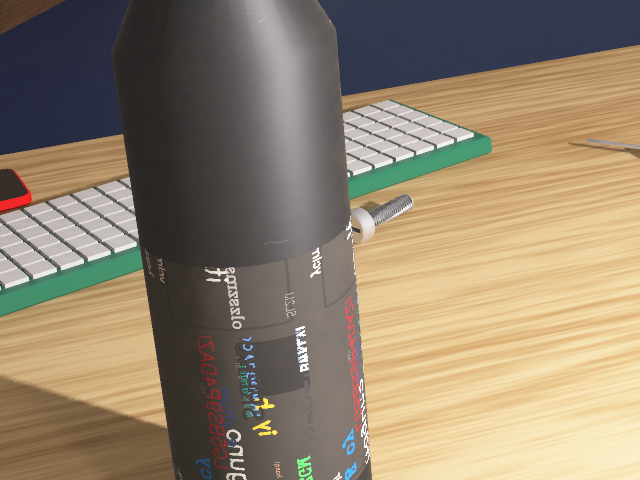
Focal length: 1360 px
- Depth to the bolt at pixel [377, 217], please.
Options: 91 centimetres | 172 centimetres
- 91 centimetres
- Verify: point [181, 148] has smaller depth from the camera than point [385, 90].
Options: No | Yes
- Yes
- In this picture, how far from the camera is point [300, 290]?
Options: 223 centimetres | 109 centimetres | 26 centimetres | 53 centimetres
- 53 centimetres
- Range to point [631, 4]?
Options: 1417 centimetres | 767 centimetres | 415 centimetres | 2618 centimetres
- 415 centimetres
